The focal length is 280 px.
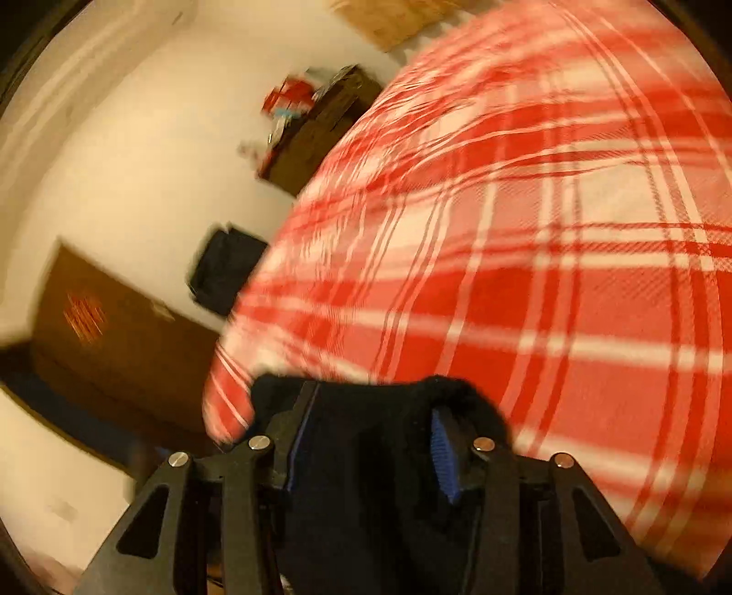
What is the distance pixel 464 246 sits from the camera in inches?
6.14

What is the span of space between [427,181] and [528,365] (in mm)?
186

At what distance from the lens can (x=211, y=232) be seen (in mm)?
1688

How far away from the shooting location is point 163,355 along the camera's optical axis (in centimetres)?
142.4

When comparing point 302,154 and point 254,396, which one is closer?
point 254,396

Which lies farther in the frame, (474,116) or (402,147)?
(402,147)

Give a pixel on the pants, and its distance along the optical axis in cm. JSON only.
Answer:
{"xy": [380, 411], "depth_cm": 14.5}

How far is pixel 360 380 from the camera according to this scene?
0.175m

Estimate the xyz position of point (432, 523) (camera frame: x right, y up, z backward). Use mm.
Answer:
(26, -86, -91)

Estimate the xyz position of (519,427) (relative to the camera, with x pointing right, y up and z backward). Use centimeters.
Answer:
(5.8, -4.3, -9.1)

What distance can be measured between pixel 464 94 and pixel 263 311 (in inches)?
16.13

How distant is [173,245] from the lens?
1583 mm

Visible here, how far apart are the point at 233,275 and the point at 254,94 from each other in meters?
1.613

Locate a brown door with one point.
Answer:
(105, 328)

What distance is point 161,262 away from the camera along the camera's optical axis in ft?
5.059

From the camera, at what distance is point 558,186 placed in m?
0.116

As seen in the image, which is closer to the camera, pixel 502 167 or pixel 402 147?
pixel 502 167

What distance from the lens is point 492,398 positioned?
10.6 cm
